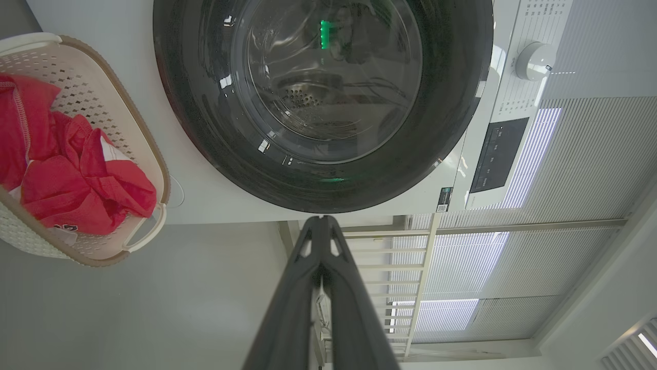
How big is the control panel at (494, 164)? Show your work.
True span ≈ 15.1 cm
Edges: (486, 190), (509, 120)
Span in the image = sqrt((509 - 486)^2 + (190 - 120)^2) = 74 px
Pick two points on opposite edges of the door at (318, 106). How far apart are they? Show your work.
True span ≈ 47.2 cm
Edges: (171, 106), (471, 106)
Span in the image = 471 - 171 = 300 px
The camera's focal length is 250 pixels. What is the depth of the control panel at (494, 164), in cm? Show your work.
Distance = focal length * true span / span in the image = 250 * 15.1 / 74 = 51.0 cm
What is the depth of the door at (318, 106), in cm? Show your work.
Distance = focal length * true span / span in the image = 250 * 47.2 / 300 = 39.3 cm
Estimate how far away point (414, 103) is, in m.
0.410
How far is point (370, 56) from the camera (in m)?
0.405
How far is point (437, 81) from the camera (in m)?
0.379
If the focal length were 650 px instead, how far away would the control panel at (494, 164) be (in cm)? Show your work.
Distance = focal length * true span / span in the image = 650 * 15.1 / 74 = 132.6 cm
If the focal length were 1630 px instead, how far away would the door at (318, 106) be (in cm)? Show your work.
Distance = focal length * true span / span in the image = 1630 * 47.2 / 300 = 256.5 cm
